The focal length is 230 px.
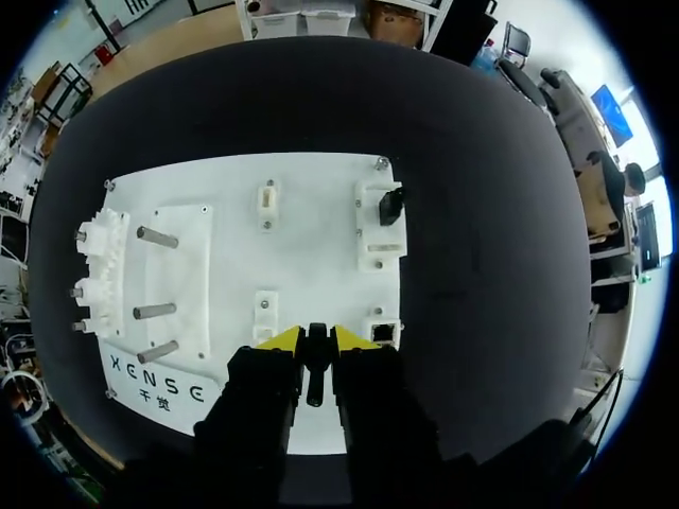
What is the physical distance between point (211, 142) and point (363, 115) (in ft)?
0.472

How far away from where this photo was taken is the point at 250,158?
16.3 centimetres

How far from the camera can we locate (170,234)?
14.4 centimetres

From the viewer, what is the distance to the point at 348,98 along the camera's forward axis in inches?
7.32

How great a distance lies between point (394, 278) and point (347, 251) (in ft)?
0.126

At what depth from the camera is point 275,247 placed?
153mm

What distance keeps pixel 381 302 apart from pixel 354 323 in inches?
0.94

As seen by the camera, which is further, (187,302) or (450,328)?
(450,328)

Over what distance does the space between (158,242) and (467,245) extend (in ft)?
0.795

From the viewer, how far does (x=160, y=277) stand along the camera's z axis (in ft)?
0.458

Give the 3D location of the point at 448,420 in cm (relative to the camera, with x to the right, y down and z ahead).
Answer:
(11.9, 17.0, 14.7)

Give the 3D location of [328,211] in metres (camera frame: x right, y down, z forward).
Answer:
(0.001, -0.026, 0.159)

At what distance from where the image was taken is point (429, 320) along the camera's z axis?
0.160m

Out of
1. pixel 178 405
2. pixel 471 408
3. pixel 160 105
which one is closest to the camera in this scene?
pixel 178 405

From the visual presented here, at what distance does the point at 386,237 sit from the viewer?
138mm

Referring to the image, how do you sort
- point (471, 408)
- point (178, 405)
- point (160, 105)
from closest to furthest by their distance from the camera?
point (178, 405) < point (471, 408) < point (160, 105)

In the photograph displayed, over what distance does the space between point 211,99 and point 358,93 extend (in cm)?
15.6

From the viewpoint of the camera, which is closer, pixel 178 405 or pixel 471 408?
pixel 178 405

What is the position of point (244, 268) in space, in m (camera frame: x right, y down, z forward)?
(-0.058, 0.015, 0.150)

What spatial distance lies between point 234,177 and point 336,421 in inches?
8.20

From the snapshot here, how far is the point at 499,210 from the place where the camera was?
0.179 meters

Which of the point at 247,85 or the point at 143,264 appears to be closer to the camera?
the point at 143,264

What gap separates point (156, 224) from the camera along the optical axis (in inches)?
5.73
